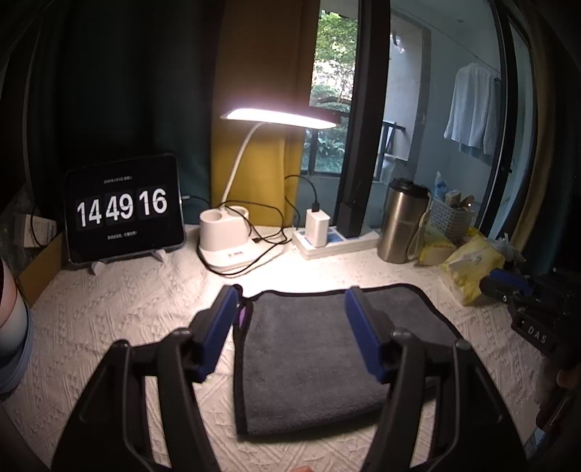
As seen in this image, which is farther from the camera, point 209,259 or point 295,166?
point 295,166

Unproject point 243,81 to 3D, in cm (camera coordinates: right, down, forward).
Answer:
(-7.4, -25.6, 30.1)

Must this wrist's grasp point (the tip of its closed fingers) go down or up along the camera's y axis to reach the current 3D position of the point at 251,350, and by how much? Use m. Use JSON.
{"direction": "down", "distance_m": 0.093}

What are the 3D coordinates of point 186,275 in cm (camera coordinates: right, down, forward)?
(-16.5, 6.5, 33.2)

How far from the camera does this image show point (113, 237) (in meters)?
0.313

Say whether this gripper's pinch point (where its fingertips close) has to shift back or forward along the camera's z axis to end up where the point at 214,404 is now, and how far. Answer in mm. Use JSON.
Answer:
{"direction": "forward", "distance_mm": 36}

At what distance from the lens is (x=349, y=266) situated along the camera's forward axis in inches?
16.05

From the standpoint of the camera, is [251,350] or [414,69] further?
[414,69]

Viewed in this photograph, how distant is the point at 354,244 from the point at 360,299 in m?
0.366

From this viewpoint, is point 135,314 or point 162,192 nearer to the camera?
point 135,314

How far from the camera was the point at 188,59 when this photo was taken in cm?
26.7

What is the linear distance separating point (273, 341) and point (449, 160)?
8.705 ft

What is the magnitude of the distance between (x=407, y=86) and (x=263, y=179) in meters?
2.357

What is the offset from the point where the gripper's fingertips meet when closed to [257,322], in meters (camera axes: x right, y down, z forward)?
(-0.039, 0.075, 0.131)

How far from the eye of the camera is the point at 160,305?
265 millimetres

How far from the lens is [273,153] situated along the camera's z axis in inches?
14.59

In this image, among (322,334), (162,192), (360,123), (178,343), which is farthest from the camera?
(360,123)

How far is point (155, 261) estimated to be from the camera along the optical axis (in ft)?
1.154

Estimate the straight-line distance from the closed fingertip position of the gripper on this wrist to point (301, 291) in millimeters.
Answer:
213

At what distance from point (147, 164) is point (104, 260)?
0.199 metres

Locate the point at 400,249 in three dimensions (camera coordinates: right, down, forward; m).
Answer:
(0.224, 0.029, 0.407)

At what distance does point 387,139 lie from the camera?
2.098 meters

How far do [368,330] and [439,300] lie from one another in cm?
35.4

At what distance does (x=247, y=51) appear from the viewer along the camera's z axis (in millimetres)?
269

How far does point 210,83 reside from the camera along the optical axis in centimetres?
30.8

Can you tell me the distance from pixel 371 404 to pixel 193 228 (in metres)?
0.456

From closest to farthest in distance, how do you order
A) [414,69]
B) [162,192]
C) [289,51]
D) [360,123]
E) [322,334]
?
[322,334] < [289,51] < [162,192] < [360,123] < [414,69]
